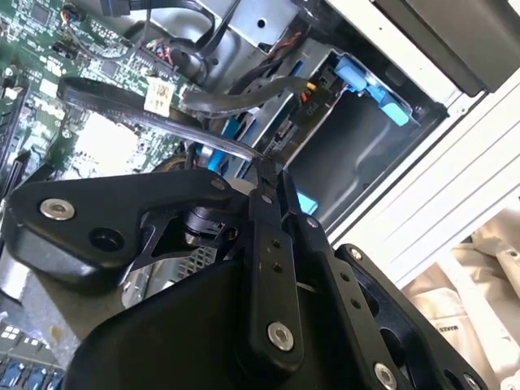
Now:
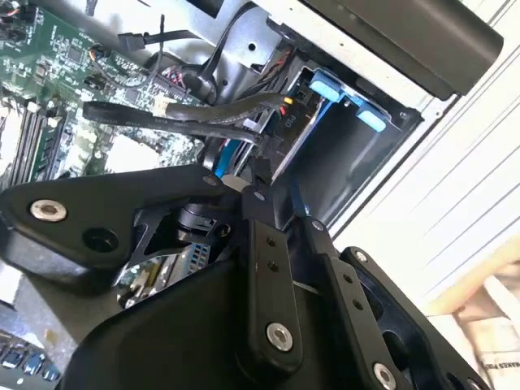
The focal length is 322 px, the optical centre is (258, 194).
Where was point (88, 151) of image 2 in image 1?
[54, 129]
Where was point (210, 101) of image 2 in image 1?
[199, 81]
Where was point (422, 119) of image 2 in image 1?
[447, 115]
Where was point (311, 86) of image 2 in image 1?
[339, 72]
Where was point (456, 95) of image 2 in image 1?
[483, 92]
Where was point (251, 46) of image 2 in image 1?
[260, 23]
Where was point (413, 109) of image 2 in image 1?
[440, 104]
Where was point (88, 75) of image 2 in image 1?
[56, 41]
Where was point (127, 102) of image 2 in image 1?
[103, 76]
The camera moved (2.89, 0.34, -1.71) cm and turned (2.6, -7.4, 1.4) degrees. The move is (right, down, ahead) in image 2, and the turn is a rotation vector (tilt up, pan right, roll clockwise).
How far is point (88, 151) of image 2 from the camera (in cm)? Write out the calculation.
Match in image 1: (54, 129)
Lens distortion: small
With the camera's turn undone = (54, 129) rotated by (-2.6, 7.4, -1.4) degrees = (108, 152)
Shift in x = 108 - 88 = 20 px
Pixels from centre = 108 - 258 = -150 px
Depth = (focal length × move right - pixels from centre × move ahead) / shift = (322 × 2.89 - (-150) × (-1.71)) / 20 = (930.58 - 256.5) / 20 = 674.08 / 20 = 33.7 cm
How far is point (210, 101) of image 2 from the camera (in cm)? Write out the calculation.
Match in image 1: (199, 81)
Lens distortion: small
With the camera's turn undone = (199, 81) rotated by (-2.6, 7.4, -1.4) degrees = (239, 100)
Shift in x = 239 - 210 = 29 px
Pixels from centre = 239 - 258 = -19 px
Depth = (focal length × move right - pixels from centre × move ahead) / shift = (322 × 2.89 - (-19) × (-1.71)) / 29 = (930.58 - 32.49) / 29 = 898.09 / 29 = 31.0 cm
